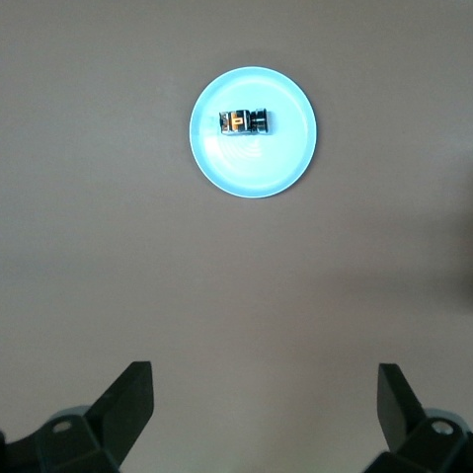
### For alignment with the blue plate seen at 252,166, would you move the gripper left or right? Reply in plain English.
That's left.

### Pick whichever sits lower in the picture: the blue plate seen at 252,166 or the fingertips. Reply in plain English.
The fingertips are lower in the picture.

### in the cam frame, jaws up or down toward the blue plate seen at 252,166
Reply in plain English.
Needs to go up.

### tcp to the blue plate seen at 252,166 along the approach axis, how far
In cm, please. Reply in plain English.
Something like 42.5 cm.

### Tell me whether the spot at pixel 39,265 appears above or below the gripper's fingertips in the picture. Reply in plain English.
The spot at pixel 39,265 appears above the gripper's fingertips in the picture.

